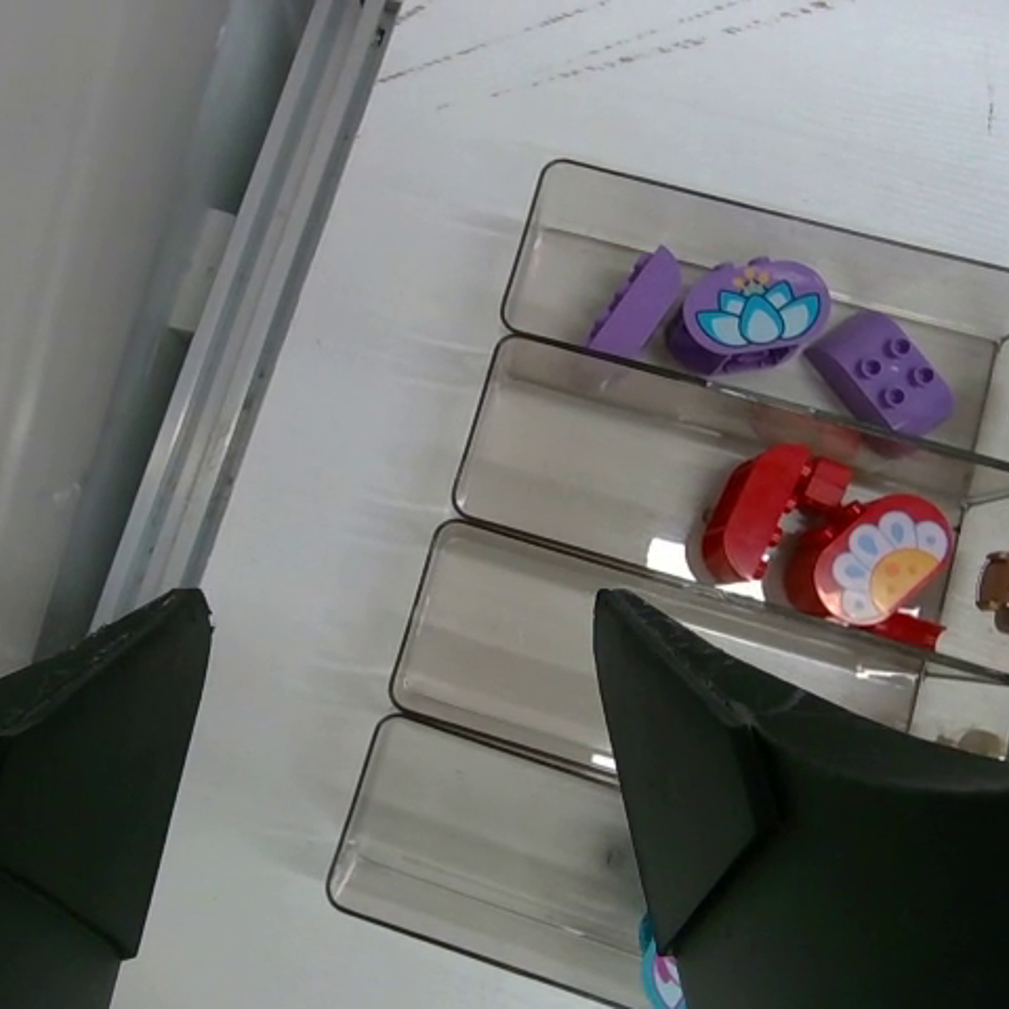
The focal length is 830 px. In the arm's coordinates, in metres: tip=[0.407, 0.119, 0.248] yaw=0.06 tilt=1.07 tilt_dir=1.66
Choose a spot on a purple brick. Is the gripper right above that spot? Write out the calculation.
Purple brick: pixel (646, 295)
Spot straight below the gripper: (444, 639)
Offset right in the picture ≈ 0.092 m
Offset up in the picture ≈ 0.147 m
Picture right, in the arm's axes = (cos(yaw), sin(yaw)) = (cos(0.06), sin(0.06)) = (0.998, 0.060)
Picture up, in the arm's axes = (-sin(yaw), cos(yaw)) = (-0.060, 0.998)
Move = offset right × picture right + offset up × picture up = 0.092 × (0.998, 0.060) + 0.147 × (-0.060, 0.998) = (0.083, 0.152) m
Target = tip + move = (0.407, 0.119) + (0.083, 0.152) = (0.490, 0.271) m
Length of the move = √(0.083² + 0.152²) = 0.173 m
Lined up (within 0.02 m)? 0.173 ≥ 0.02, so no
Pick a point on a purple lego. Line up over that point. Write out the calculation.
Purple lego: pixel (749, 316)
Spot straight below the gripper: (444, 639)
Offset right in the picture ≈ 0.135 m
Offset up in the picture ≈ 0.135 m
Picture right, in the arm's axes = (cos(yaw), sin(yaw)) = (cos(0.06), sin(0.06)) = (0.998, 0.060)
Picture up, in the arm's axes = (-sin(yaw), cos(yaw)) = (-0.060, 0.998)
Move = offset right × picture right + offset up × picture up = 0.135 × (0.998, 0.060) + 0.135 × (-0.060, 0.998) = (0.127, 0.143) m
Target = tip + move = (0.407, 0.119) + (0.127, 0.143) = (0.534, 0.262) m
Length of the move = √(0.127² + 0.143²) = 0.191 m
Lined up already (within 0.02 m)? 0.191 ≥ 0.02, so no
